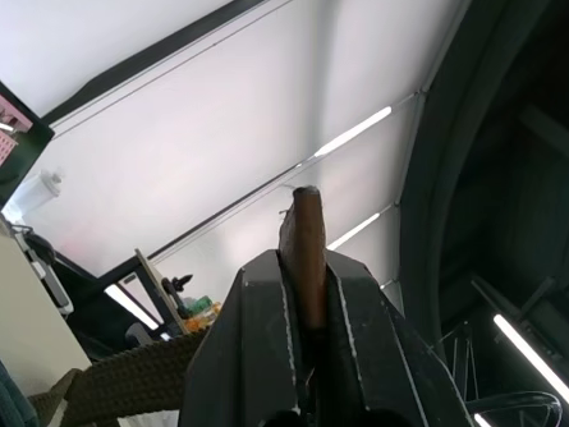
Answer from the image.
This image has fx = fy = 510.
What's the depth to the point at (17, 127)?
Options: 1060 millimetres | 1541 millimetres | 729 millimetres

1060 millimetres

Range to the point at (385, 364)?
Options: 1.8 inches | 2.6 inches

2.6 inches

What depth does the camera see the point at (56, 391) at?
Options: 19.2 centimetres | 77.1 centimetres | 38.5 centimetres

38.5 centimetres

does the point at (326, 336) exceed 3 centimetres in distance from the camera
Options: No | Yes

Yes

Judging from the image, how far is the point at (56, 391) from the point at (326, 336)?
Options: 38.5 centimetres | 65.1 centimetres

38.5 centimetres

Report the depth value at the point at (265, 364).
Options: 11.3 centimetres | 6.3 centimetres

6.3 centimetres

